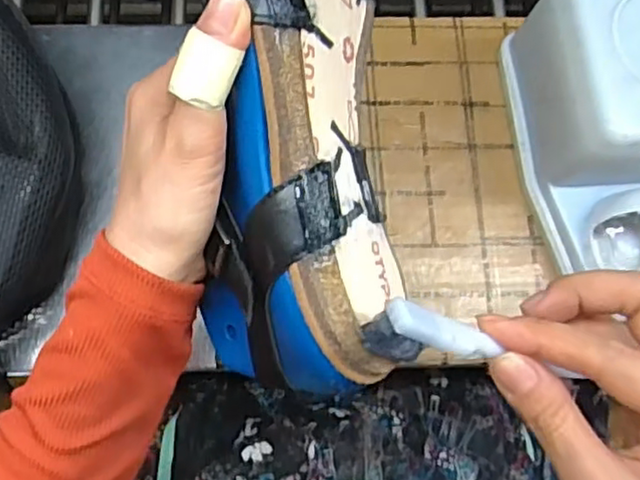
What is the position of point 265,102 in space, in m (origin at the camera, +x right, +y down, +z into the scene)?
(-0.020, -0.050, 0.232)

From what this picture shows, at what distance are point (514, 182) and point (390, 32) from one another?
13.3 cm

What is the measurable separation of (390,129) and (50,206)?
0.220m

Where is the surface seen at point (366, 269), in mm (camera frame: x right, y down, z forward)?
(17, 11, 252)

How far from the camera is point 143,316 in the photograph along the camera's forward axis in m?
0.249

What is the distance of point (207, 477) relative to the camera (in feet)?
1.258

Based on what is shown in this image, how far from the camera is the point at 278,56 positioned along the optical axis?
22.7 centimetres

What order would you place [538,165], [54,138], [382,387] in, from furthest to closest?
[382,387]
[538,165]
[54,138]

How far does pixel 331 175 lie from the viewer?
0.244 meters

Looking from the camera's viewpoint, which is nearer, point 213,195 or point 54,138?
point 213,195

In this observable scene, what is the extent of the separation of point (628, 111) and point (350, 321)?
19.5 cm

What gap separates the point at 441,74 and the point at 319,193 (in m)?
0.240

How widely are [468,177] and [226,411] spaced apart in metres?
0.230

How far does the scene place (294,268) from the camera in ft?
0.776

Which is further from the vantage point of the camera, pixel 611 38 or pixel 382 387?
pixel 382 387

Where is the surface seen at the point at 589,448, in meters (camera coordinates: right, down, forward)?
(0.091, 0.070, 0.237)

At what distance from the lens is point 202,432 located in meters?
0.451

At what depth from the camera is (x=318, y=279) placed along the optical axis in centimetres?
23.7

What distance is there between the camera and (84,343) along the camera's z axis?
252mm

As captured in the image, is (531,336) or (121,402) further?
(121,402)

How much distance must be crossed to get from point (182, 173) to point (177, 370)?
9.9cm

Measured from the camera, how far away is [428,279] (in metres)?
0.416

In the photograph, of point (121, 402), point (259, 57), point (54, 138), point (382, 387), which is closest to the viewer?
point (259, 57)
